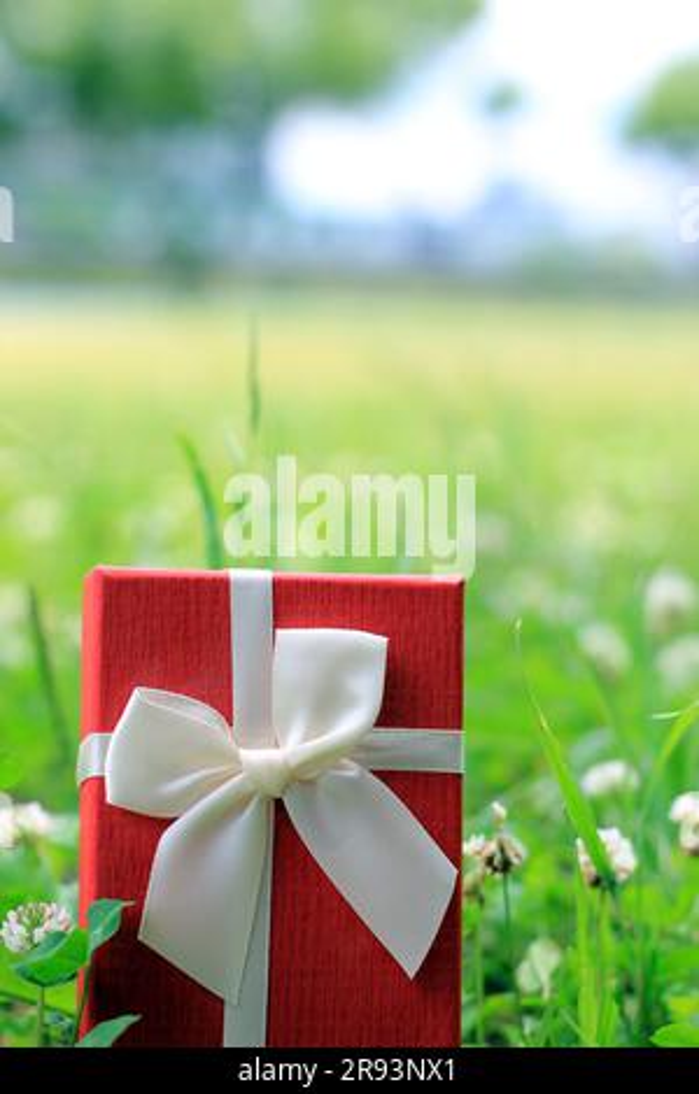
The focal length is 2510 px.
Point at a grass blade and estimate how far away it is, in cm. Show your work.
Position in the image: (567, 780)
Edges: (516, 627), (609, 888)
Size in pixels = sqrt((609 - 516)^2 + (888 - 627)^2) = 277 px
Physical size: about 7.5 cm
Distance = focal length * physical size / size in pixels = 2510 * 7.5 / 277 = 68.0 cm
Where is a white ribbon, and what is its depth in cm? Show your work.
Position in the image: (266, 766)
Edges: (257, 571), (262, 1032)
Size in pixels = sqrt((262 - 257)^2 + (1032 - 571)^2) = 461 px
Physical size: about 12.1 cm
Distance = focal length * physical size / size in pixels = 2510 * 12.1 / 461 = 65.9 cm
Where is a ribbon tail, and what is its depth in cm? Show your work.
Position in the image: (208, 888)
Edges: (192, 978), (234, 780)
Size in pixels = sqrt((234 - 192)^2 + (978 - 780)^2) = 202 px
Physical size: about 5.3 cm
Distance = focal length * physical size / size in pixels = 2510 * 5.3 / 202 = 65.9 cm
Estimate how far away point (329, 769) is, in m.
0.66
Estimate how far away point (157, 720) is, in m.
0.65
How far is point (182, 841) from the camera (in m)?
0.65
